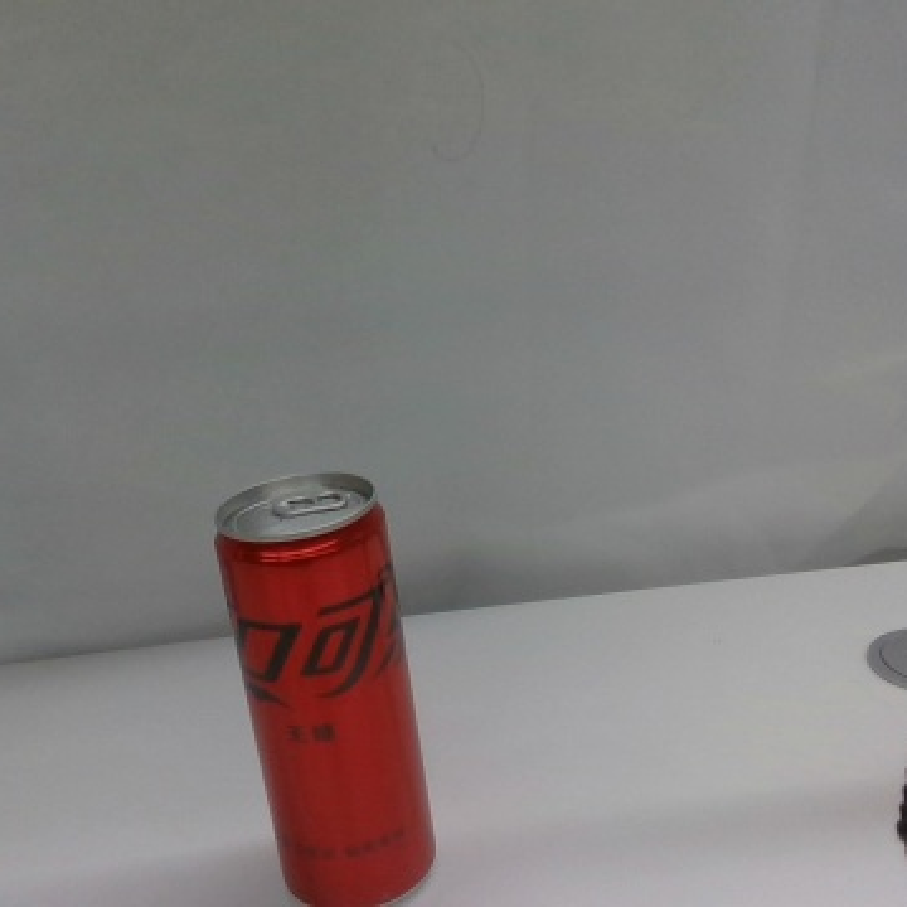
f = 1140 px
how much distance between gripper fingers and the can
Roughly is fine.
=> 25 centimeters
